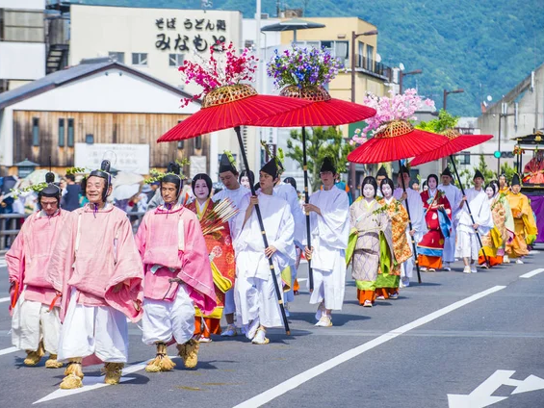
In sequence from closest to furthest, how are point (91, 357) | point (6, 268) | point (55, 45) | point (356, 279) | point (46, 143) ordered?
point (91, 357) < point (356, 279) < point (6, 268) < point (46, 143) < point (55, 45)

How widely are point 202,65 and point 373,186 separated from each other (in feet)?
15.3

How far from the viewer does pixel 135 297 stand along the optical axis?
9409 mm

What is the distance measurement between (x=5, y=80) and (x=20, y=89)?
7225 millimetres

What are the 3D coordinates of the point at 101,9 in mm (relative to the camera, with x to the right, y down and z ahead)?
(-10725, -12270, 72148)

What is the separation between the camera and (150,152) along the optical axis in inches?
2194

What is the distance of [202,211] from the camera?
12244 mm

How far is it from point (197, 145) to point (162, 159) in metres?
2.00

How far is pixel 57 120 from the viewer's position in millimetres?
53302

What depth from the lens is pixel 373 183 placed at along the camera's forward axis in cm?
1643

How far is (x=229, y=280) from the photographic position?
40.6 ft

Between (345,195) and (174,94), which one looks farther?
(174,94)

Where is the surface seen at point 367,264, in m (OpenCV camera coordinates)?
(1.33, 0.84, 15.94)

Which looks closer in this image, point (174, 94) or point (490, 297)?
point (490, 297)

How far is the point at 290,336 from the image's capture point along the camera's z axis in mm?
12578

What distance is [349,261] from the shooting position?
16.1 metres

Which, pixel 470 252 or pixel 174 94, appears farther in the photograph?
pixel 174 94

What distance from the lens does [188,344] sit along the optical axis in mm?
10283

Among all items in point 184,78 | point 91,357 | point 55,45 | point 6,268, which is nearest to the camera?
point 91,357

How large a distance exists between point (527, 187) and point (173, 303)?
24.4 m

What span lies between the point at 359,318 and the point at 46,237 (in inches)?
202

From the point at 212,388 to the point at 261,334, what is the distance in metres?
2.78

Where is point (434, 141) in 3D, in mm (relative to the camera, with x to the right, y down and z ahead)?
(2476, -945, 17432)
